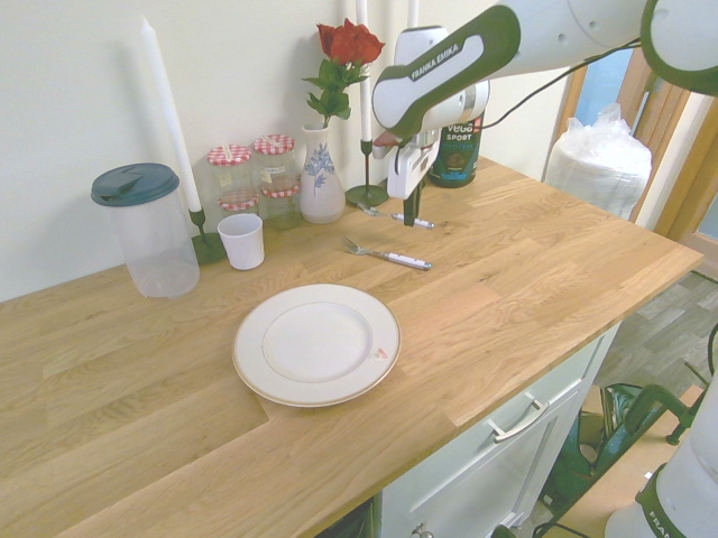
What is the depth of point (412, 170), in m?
0.75
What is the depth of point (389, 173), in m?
0.73
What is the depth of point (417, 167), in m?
0.78
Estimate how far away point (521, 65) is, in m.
0.47
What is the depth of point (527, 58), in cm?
45.7
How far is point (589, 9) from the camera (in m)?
0.40
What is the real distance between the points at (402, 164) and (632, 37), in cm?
35.7
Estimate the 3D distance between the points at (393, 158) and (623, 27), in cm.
37.3
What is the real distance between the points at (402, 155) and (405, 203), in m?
0.14
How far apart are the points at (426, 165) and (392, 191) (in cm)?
12.1
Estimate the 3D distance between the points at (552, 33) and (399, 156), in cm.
31.3
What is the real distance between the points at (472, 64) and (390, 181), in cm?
27.7
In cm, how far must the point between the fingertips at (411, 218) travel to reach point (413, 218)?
1.6
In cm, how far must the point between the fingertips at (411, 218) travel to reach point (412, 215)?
1.9
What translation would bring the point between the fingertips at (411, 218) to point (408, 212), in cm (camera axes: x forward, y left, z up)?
-2.1, 0.7, 0.9
